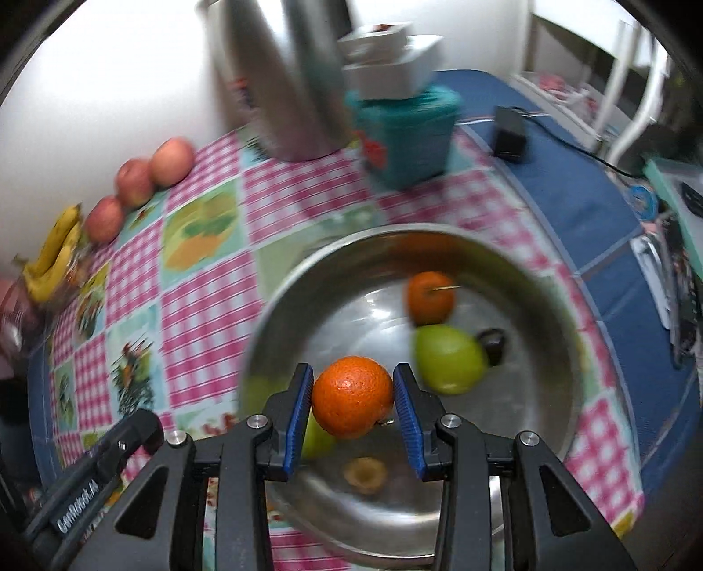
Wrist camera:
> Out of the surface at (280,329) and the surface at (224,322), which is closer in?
the surface at (280,329)
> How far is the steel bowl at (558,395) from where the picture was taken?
around 0.136 m
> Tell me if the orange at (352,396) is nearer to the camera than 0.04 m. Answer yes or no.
no
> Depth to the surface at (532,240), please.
around 0.195 m
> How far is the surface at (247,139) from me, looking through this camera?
around 0.308 m
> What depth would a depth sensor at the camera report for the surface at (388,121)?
around 0.160 m
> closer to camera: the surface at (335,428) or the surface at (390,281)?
the surface at (335,428)
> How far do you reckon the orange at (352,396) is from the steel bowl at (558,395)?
around 0.147 m
